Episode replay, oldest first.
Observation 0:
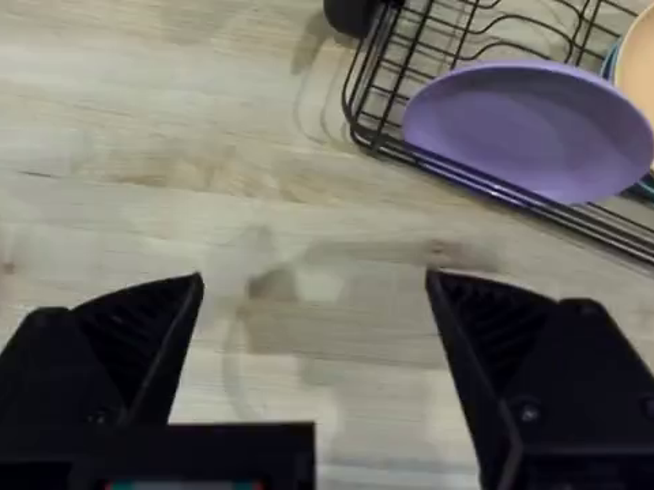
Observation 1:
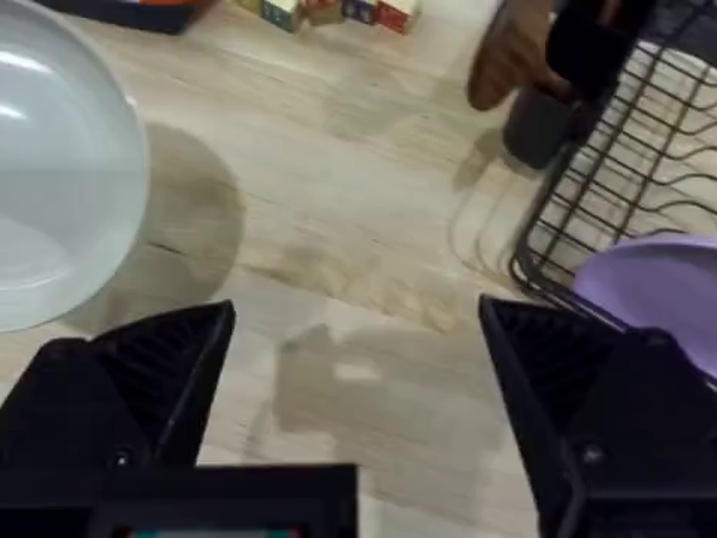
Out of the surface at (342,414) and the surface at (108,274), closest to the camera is the surface at (108,274).
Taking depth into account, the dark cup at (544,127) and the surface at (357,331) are eight inches apart.
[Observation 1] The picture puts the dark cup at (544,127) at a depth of fifteen inches.
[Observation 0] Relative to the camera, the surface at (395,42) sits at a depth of eighteen inches.
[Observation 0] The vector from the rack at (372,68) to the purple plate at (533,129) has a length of six inches.
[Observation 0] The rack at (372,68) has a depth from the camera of eighteen inches.
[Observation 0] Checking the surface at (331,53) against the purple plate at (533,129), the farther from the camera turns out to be the surface at (331,53).
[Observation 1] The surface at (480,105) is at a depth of eleven inches.
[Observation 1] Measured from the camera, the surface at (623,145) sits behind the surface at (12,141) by eight inches.
